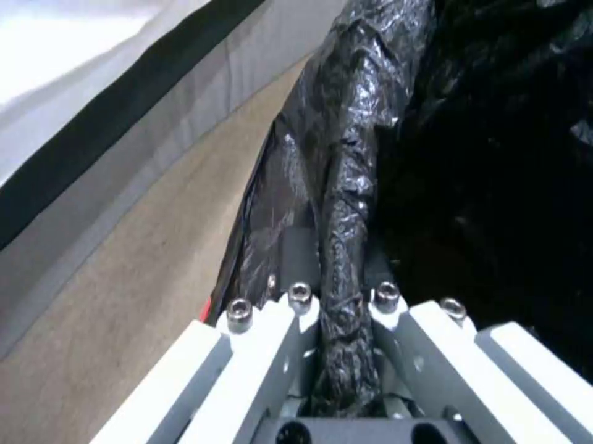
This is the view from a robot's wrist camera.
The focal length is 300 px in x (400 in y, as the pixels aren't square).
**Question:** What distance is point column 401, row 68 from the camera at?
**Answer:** Roughly 0.123 meters.

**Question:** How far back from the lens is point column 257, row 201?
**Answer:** Close to 0.146 meters.

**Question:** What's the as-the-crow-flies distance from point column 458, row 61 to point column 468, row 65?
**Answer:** Estimated: 0.006 meters.

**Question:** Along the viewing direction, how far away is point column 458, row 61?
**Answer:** That's 0.170 meters.

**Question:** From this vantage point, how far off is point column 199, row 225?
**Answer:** Around 0.548 meters.

